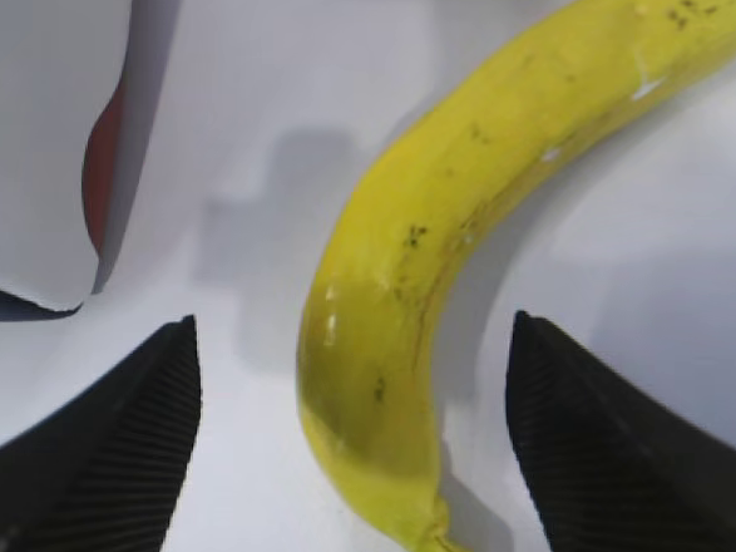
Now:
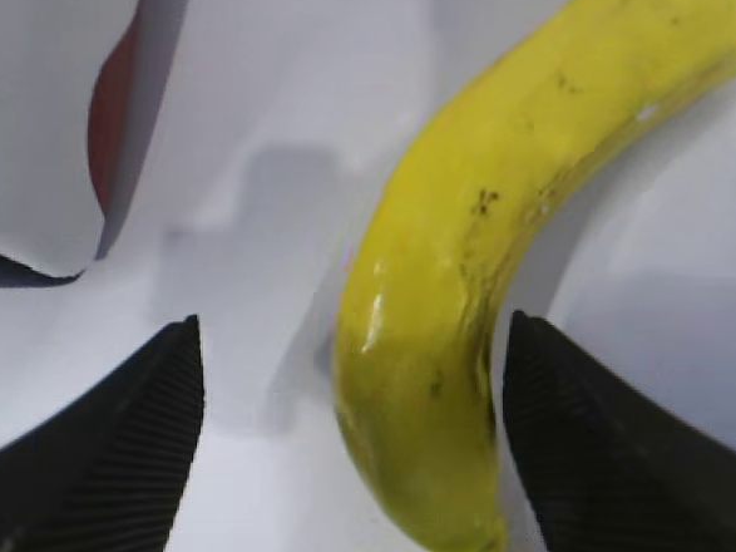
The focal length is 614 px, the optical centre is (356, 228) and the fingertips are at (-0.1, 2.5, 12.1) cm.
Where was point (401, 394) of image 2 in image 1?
[351, 399]
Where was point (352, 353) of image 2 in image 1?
[310, 366]
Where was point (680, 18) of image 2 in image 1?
[574, 75]
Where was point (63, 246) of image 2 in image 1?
[63, 284]
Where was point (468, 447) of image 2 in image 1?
[410, 443]
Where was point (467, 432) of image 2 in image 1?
[408, 430]
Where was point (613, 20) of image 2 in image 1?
[518, 79]
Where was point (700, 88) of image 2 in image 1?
[604, 129]
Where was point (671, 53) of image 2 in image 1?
[567, 105]
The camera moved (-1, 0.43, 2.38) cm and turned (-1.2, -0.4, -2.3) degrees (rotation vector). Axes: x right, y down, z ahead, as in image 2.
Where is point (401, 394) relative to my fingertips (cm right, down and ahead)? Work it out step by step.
In image 1: (351, 399)
Lens distortion: small
Without the rotation = (351, 399) rotated by (1.2, 0.4, 2.3) degrees = (349, 385)
Shift in x = 349 - 401 = -52 px
Pixels from centre = 349 - 356 = -7 px
Depth = (focal length * move right - pixels from centre * move ahead) / shift = (614 * (-1) - (-7) * 2.38) / (-52) = (-614 - (-16.66)) / (-52) = -597.34 / (-52) = 11.5 cm
Right of the camera = (x - centre x) * depth / focal length = (401 - 356) * 11.5 / 614 = 0.8 cm
Down from the camera = (y - centre y) * depth / focal length = (394 - 228) * 11.5 / 614 = 3.1 cm
Offset = (right, down, depth) - fingertips = (0.8, 3.1, 11.5) - (-0.1, 2.5, 12.1) = (0.9, 0.6, -0.6) cm
Would closing now pinch that exact spot? yes
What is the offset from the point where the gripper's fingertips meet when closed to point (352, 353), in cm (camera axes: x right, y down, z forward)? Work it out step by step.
In image 1: (310, 366)
Lens distortion: small
Without the rotation = (310, 366) rotated by (1.2, 0.4, 2.3) degrees = (309, 351)
Shift in x = 309 - 352 = -43 px
Pixels from centre = 309 - 356 = -47 px
Depth = (focal length * move right - pixels from centre * move ahead) / shift = (614 * (-1) - (-47) * 2.38) / (-43) = (-614 - (-111.86)) / (-43) = -502.14 / (-43) = 11.7 cm
Right of the camera = (x - centre x) * depth / focal length = (352 - 356) * 11.7 / 614 = -0.1 cm
Down from the camera = (y - centre y) * depth / focal length = (353 - 228) * 11.7 / 614 = 2.4 cm
Offset = (right, down, depth) - fingertips = (-0.1, 2.4, 11.7) - (-0.1, 2.5, 12.1) = (0.0, -0.1, -0.4) cm
Would closing now pinch that exact spot? yes
